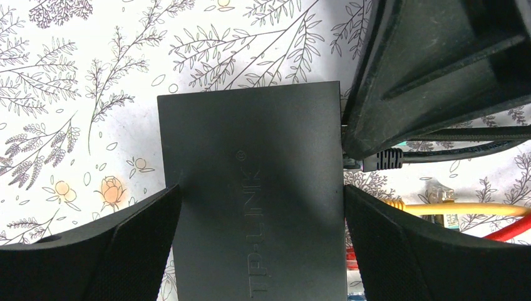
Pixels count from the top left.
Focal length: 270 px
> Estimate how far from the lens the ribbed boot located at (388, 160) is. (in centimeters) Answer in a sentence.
The distance from the camera to the ribbed boot located at (388, 160) is 14.9 cm.
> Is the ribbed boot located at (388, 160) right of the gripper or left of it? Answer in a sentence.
The ribbed boot located at (388, 160) is positioned to the gripper's right.
